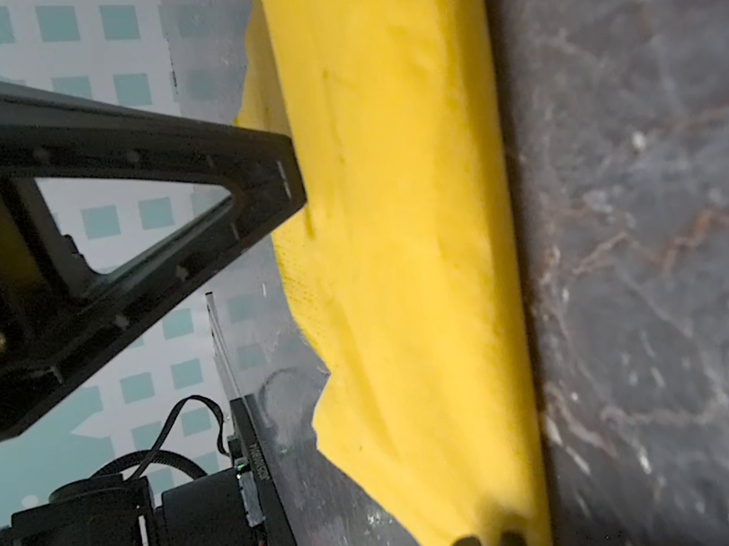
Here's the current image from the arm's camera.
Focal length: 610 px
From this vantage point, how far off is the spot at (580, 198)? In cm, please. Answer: That's 6.5 cm.
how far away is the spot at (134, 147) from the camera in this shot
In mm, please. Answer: The depth is 135 mm.
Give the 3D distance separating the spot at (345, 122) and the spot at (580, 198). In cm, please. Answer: roughly 4.9 cm
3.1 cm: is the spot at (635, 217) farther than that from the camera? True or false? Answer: True
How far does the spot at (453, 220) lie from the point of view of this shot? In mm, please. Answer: I'd estimate 81 mm.
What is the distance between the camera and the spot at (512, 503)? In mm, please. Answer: The camera is 87 mm from the spot at (512, 503).
